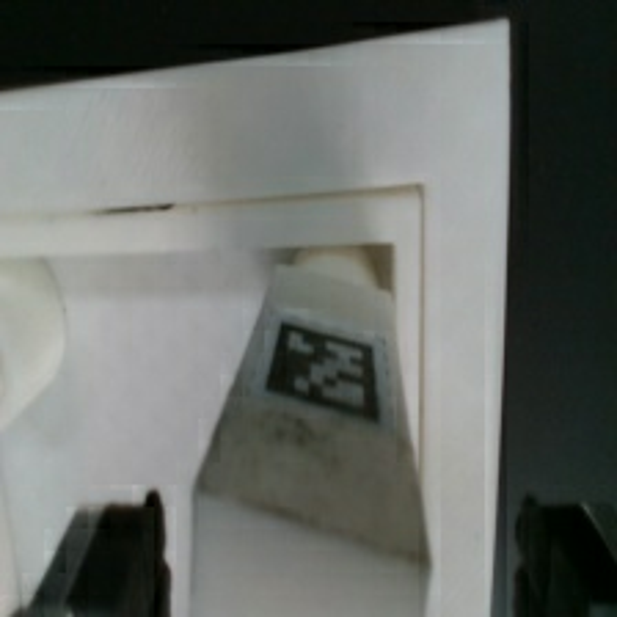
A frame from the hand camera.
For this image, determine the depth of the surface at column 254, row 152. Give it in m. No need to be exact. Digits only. 0.11
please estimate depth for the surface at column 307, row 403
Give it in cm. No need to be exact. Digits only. 8
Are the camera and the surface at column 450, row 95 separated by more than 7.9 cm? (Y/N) Y
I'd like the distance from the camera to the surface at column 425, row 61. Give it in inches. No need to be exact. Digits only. 4
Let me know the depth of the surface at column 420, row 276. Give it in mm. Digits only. 114
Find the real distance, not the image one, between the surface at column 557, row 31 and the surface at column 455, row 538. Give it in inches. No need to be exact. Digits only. 3
